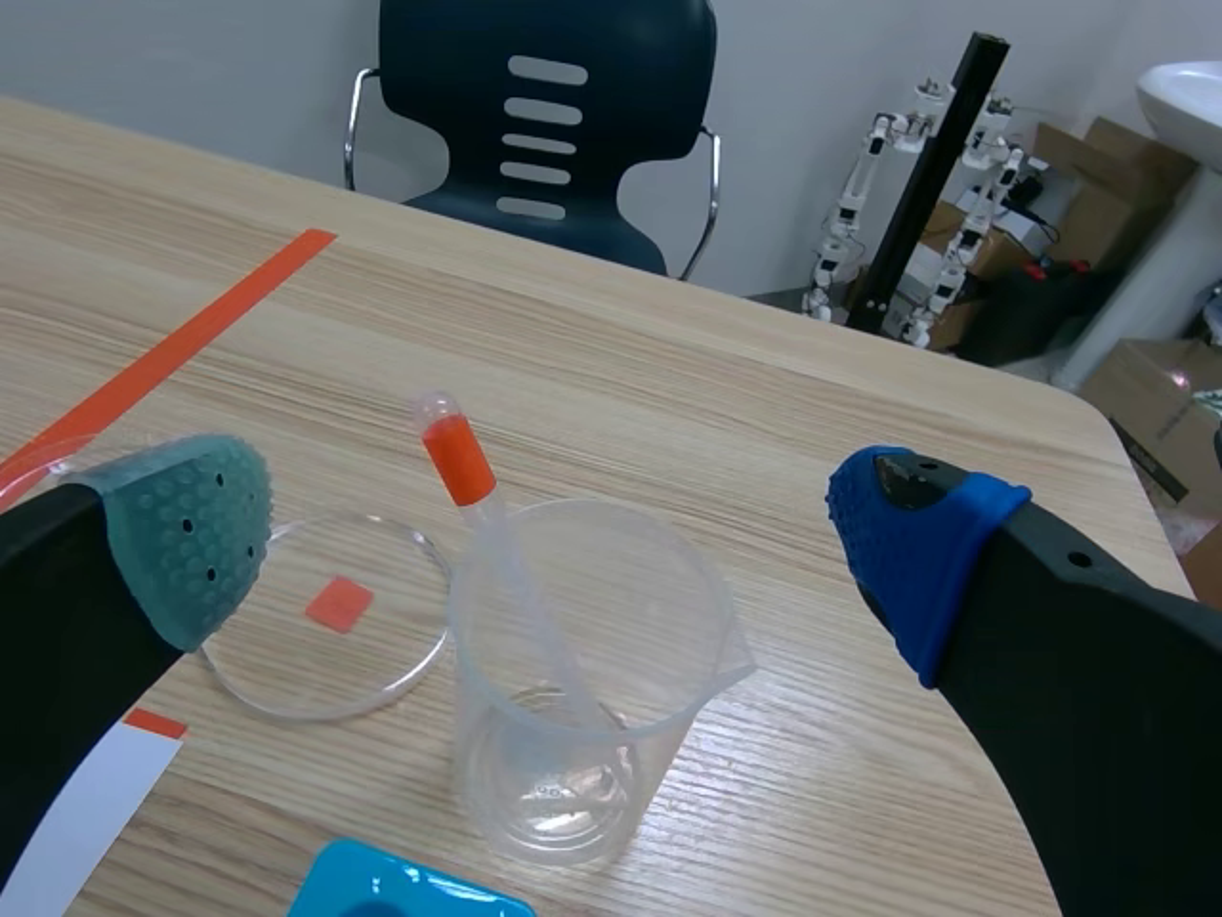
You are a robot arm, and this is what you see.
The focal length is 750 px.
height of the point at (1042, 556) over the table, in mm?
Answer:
206
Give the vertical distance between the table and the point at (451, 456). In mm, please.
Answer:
123
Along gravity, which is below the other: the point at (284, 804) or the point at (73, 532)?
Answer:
point at (284, 804)
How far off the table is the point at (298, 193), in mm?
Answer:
0
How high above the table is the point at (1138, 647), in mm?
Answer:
209
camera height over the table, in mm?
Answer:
257
